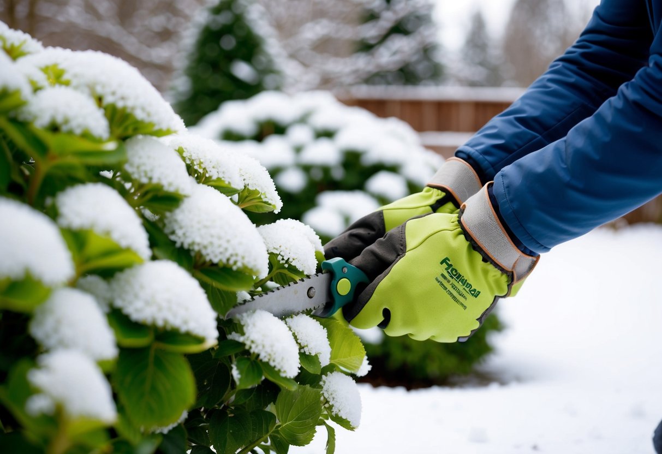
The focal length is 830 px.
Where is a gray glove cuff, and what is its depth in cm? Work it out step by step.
Pixel: (494, 236)
Edge pixels: (467, 201), (525, 277)
Apparent size = sqrt((525 - 467)^2 + (277 - 201)^2) = 96 px
Physical size ≈ 9.8 cm
Distance = focal length * physical size / apparent size = 830 * 9.8 / 96 = 84.7 cm
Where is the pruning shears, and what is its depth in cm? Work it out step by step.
Pixel: (310, 292)
Edge pixels: (226, 316), (366, 276)
Apparent size = sqrt((366 - 226)^2 + (316 - 276)^2) = 146 px
Physical size ≈ 14.3 cm
Distance = focal length * physical size / apparent size = 830 * 14.3 / 146 = 81.3 cm
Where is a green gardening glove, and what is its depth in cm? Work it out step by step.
Pixel: (438, 274)
Edge pixels: (345, 317), (511, 242)
Apparent size = sqrt((511 - 345)^2 + (317 - 242)^2) = 182 px
Physical size ≈ 18.7 cm
Distance = focal length * physical size / apparent size = 830 * 18.7 / 182 = 85.3 cm
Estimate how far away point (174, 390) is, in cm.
61.0
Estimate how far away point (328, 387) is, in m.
0.774
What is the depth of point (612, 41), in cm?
98.3
